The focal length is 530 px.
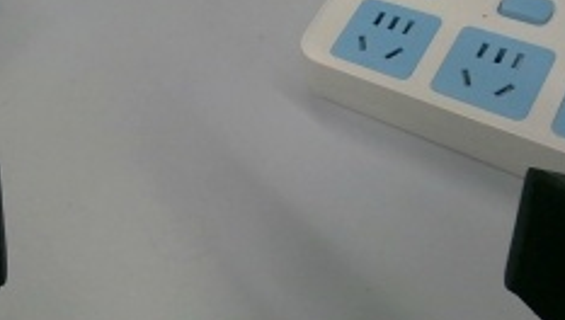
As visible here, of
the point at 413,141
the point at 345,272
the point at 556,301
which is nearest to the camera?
the point at 556,301

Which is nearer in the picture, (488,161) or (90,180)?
(488,161)

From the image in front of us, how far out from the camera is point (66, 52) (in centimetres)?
28.2

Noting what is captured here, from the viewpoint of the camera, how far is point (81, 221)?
0.23 meters

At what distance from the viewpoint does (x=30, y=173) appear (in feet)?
0.82

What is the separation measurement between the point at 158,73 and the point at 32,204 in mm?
91

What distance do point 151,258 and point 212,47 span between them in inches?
4.43

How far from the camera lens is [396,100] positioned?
0.703ft

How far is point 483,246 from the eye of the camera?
0.681 feet

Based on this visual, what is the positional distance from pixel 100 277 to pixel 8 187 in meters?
0.07

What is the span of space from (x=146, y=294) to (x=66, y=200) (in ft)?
0.21

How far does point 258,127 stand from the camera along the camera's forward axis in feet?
0.80

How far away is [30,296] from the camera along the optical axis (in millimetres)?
220

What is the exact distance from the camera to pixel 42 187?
9.62 inches

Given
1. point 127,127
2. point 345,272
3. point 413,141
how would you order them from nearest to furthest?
point 345,272
point 413,141
point 127,127

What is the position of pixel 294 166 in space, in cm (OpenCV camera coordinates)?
(0.4, 0.3, 23.2)

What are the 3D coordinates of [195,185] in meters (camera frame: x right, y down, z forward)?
(-0.040, 0.011, 0.234)

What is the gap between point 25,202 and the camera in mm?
242

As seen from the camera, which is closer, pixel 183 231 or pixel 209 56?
pixel 183 231

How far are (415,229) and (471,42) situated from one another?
2.94 inches

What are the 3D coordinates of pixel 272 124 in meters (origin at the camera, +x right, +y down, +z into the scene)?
(-0.005, -0.016, 0.243)

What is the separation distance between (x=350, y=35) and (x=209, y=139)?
0.08m

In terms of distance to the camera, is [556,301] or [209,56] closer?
[556,301]
